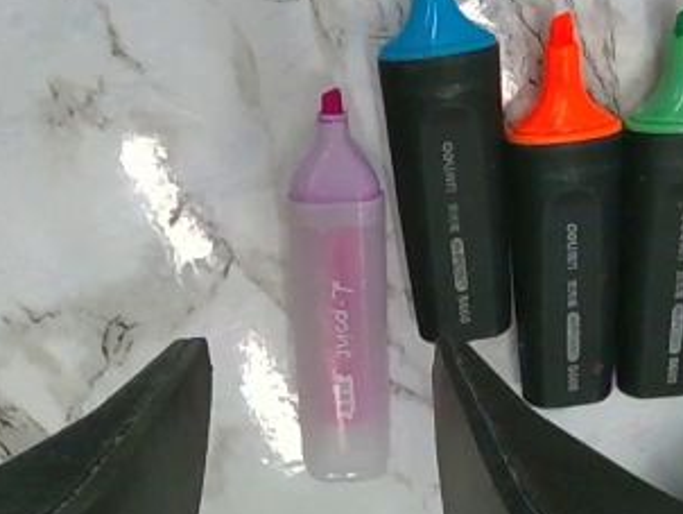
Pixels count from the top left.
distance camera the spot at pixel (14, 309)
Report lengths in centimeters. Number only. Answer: 22.9
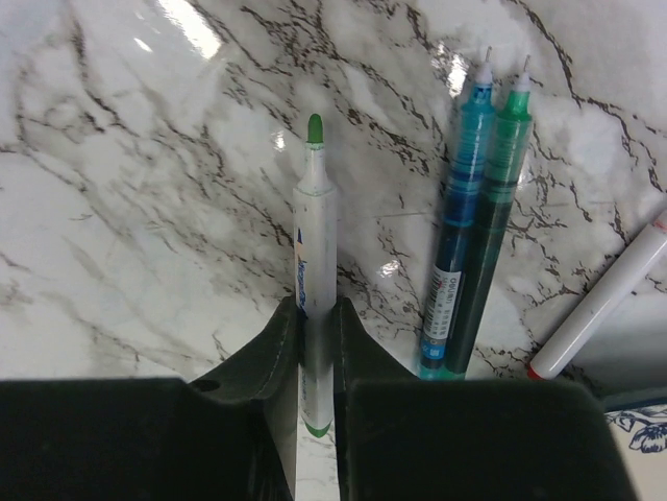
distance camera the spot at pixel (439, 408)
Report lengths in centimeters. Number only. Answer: 3.3
